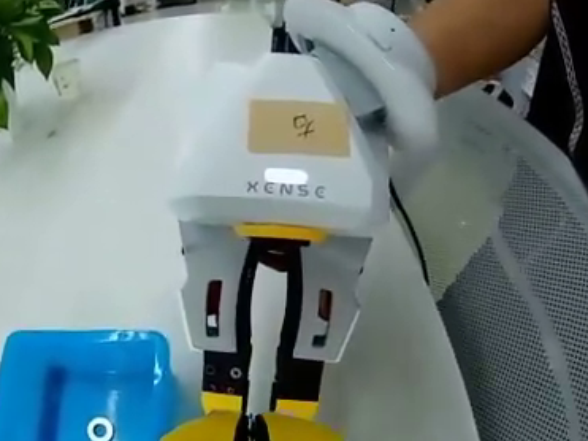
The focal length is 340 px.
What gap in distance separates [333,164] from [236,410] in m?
0.125

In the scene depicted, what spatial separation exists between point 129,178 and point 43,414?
284mm

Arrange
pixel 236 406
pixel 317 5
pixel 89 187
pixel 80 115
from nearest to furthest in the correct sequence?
pixel 317 5, pixel 236 406, pixel 89 187, pixel 80 115

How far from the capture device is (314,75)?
87 millimetres

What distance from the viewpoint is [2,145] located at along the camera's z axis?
43.3 centimetres

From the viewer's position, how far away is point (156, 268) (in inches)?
10.86

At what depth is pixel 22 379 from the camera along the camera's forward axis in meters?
0.153

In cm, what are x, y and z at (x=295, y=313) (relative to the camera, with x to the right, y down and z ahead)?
(0.1, 4.2, 15.0)

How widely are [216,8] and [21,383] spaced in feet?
19.356

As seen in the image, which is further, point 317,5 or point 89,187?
point 89,187

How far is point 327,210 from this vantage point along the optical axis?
8.4 cm

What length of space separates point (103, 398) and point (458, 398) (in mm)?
269

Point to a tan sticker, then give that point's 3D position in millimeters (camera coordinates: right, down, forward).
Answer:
[298,127], at (2, -24, 83)

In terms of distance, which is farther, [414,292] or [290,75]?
[414,292]

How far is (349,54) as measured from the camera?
0.086 meters

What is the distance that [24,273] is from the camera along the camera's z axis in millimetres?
251

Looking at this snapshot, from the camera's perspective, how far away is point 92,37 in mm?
1127

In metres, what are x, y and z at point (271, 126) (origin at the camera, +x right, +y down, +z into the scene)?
(-0.005, -0.024, 0.083)
